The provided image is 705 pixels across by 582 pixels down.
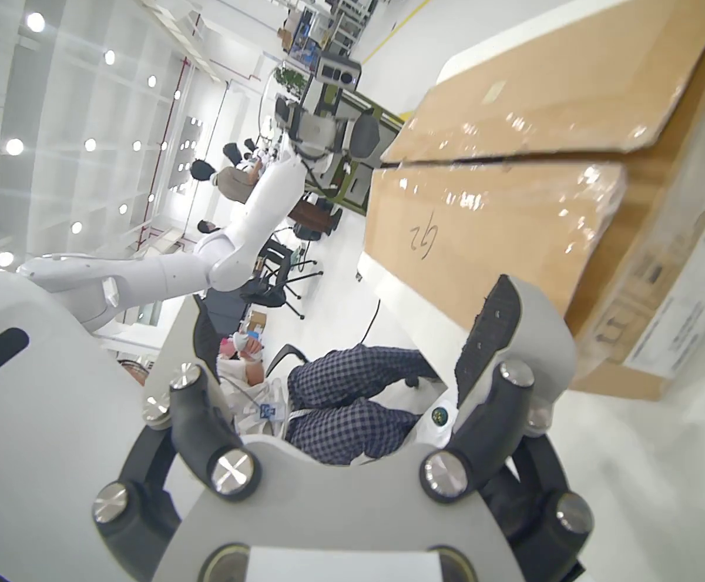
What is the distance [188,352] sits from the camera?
9.1 cm

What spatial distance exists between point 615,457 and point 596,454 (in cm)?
1.6

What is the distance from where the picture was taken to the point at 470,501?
0.176 feet

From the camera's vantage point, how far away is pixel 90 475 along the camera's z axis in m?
0.243

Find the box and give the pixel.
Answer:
(514, 157)

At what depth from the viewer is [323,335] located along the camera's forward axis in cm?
250.9

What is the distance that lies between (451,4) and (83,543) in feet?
12.407

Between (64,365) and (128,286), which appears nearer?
(64,365)

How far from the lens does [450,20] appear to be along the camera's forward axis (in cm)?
225.4

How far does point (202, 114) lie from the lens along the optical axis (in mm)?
5518

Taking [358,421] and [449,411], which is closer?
[449,411]

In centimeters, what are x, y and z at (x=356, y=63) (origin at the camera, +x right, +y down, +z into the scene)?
(0.3, -33.7, 39.4)

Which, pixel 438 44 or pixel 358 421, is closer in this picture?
pixel 358 421

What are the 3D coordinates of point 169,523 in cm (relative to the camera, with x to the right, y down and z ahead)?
(-4.2, 5.4, 6.2)

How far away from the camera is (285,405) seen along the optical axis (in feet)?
3.207

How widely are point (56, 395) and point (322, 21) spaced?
6.409 metres

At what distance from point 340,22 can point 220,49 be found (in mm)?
2470

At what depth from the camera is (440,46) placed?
88.32 inches
